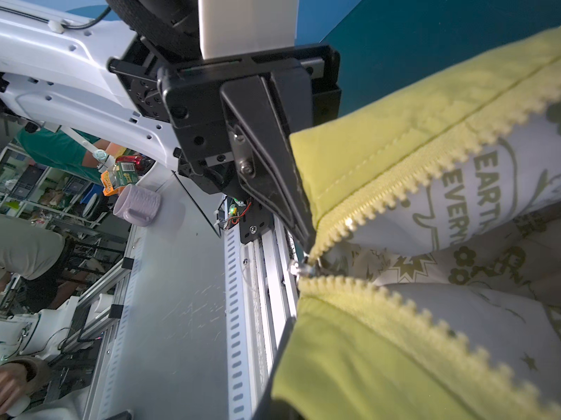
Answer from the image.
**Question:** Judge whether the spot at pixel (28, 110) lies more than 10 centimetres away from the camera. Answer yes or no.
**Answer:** yes

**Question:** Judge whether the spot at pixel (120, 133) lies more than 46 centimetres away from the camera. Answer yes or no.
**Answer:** no

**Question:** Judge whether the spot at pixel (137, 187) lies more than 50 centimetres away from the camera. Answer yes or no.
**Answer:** yes

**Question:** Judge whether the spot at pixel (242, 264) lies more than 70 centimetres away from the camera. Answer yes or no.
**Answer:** no

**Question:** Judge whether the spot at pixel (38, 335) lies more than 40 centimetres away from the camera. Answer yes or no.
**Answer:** yes

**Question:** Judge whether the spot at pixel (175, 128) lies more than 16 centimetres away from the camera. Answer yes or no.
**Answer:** no

